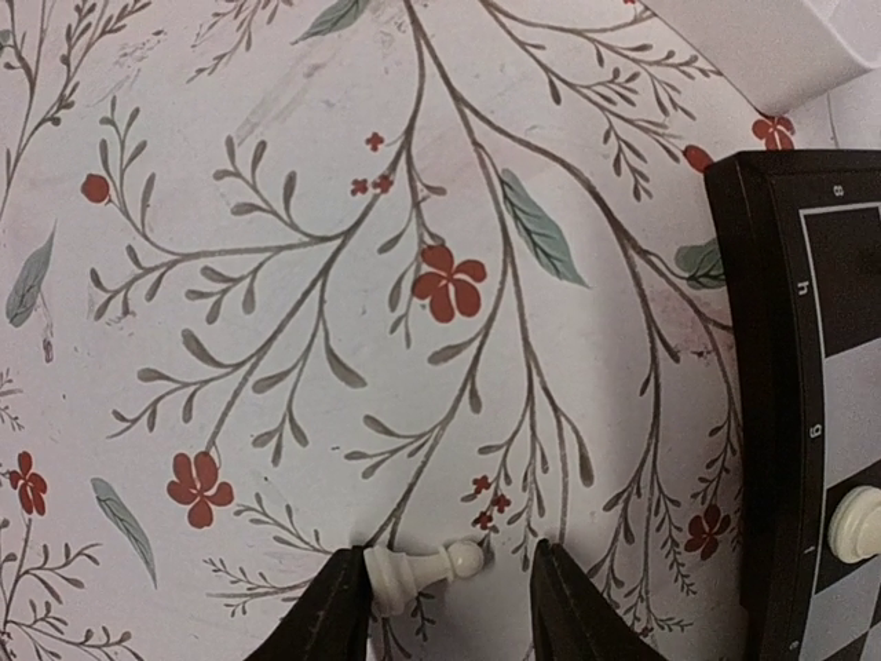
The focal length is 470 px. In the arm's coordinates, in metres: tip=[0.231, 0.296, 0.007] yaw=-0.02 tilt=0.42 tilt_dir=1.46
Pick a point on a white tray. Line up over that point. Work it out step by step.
White tray: pixel (785, 51)
Going straight down, the gripper lands at: (448, 567)
Offset right in the picture ≈ 0.076 m
Offset up in the picture ≈ 0.111 m
Picture right, in the arm's axes = (cos(yaw), sin(yaw)) = (cos(-0.02), sin(-0.02)) = (1.000, -0.020)
Picture up, in the arm's axes = (-sin(yaw), cos(yaw)) = (0.020, 1.000)
Move = offset right × picture right + offset up × picture up = 0.076 × (1.000, -0.020) + 0.111 × (0.020, 1.000) = (0.078, 0.109) m
Target = tip + move = (0.231, 0.296) + (0.078, 0.109) = (0.309, 0.405) m
Distance to move = √(0.078² + 0.109²) = 0.134 m
Lined up before moving (within 0.02 m)? 0.134 ≥ 0.02, so no
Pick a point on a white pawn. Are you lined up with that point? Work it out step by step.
White pawn: pixel (399, 574)
Going straight down, the gripper lands at: (448, 567)
Offset right in the picture ≈ -0.010 m
Offset up in the picture ≈ -0.001 m
Picture right, in the arm's axes = (cos(yaw), sin(yaw)) = (cos(-0.02), sin(-0.02)) = (1.000, -0.020)
Picture up, in the arm's axes = (-sin(yaw), cos(yaw)) = (0.020, 1.000)
Move = offset right × picture right + offset up × picture up = -0.010 × (1.000, -0.020) + (-0.001) × (0.020, 1.000) = (-0.010, -0.001) m
Target = tip + move = (0.231, 0.296) + (-0.010, -0.001) = (0.221, 0.295) m
Distance to move = √((-0.010)² + (-0.001)²) = 0.010 m
Lined up (within 0.02 m)? 0.010 < 0.02, so yes
